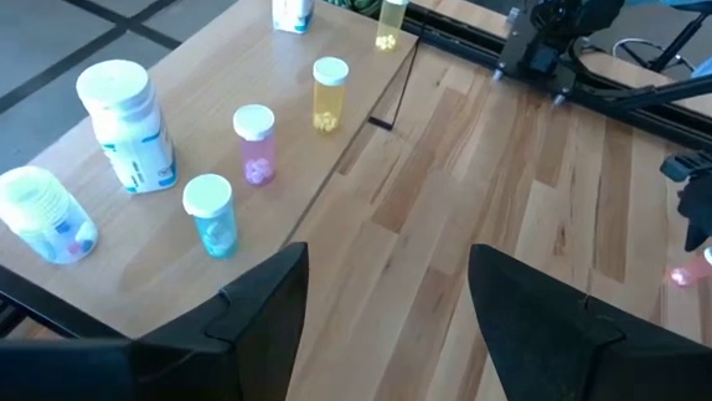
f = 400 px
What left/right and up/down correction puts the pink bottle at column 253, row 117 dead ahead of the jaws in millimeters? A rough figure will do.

82 mm left, 12 mm up

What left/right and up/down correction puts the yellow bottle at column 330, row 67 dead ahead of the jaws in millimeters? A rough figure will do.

34 mm left, 41 mm up

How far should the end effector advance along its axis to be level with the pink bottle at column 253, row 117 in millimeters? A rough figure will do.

172 mm

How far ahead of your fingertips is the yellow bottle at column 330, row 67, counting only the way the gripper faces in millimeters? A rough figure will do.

225 mm

